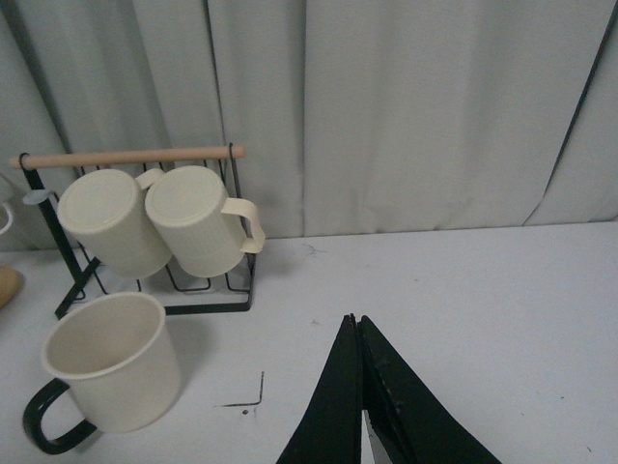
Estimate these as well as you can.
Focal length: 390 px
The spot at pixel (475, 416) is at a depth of 33.7 cm.
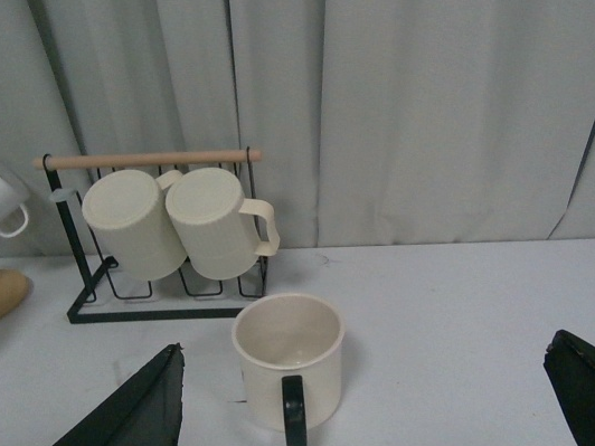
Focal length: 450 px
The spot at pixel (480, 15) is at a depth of 47.6 cm.
